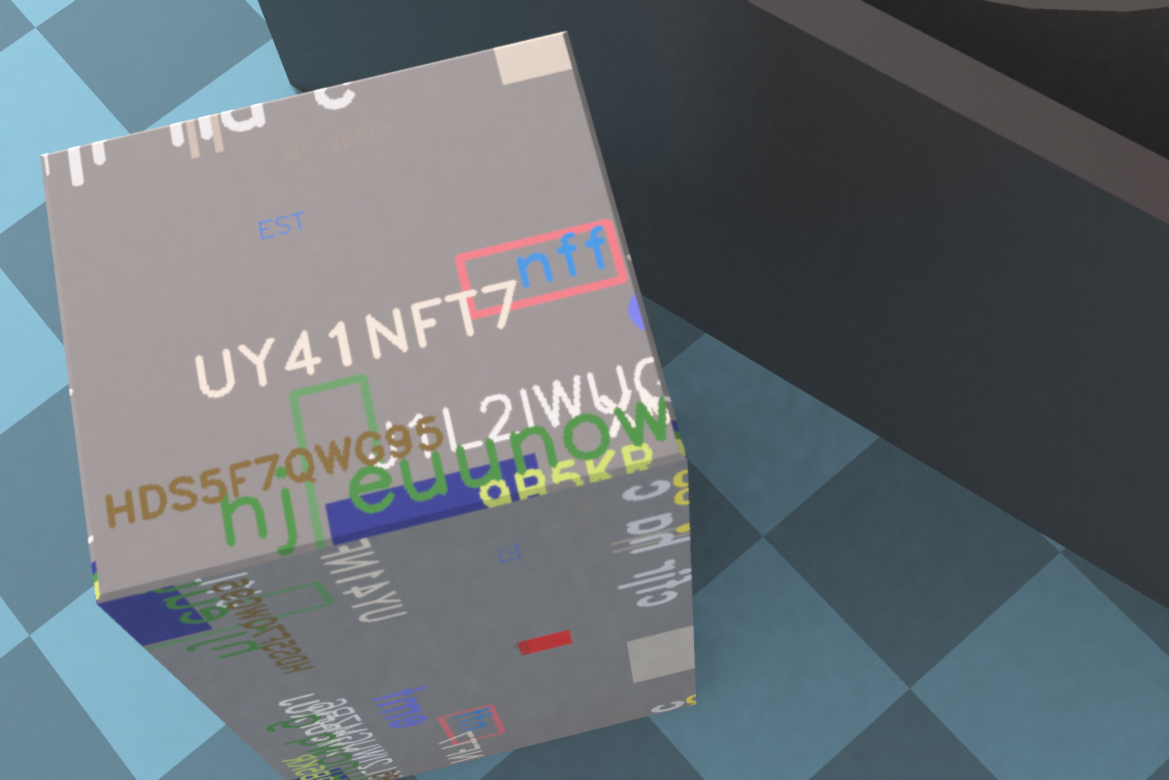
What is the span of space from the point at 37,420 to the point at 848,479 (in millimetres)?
168

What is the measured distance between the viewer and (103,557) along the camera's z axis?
0.221 meters

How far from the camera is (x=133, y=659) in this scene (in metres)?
0.349

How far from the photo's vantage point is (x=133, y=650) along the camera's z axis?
350mm

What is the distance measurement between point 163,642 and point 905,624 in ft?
0.517

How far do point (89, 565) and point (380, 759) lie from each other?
8.0 cm

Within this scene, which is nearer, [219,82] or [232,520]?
[232,520]

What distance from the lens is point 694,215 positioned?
0.327 m

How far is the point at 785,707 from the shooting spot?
1.105 feet

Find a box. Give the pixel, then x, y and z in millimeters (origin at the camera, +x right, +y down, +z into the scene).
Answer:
(378, 417), at (-26, 4, 227)

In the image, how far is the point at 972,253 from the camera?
277 mm

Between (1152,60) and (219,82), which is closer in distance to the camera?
(1152,60)

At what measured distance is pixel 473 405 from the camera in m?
0.226

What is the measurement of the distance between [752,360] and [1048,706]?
0.295 ft

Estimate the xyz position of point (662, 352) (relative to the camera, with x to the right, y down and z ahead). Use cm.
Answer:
(1.6, -0.8, 36.8)

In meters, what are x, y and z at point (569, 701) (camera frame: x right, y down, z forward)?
(-0.003, 0.055, 0.314)

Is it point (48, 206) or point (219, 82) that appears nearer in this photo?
point (48, 206)

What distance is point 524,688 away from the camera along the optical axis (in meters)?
0.299
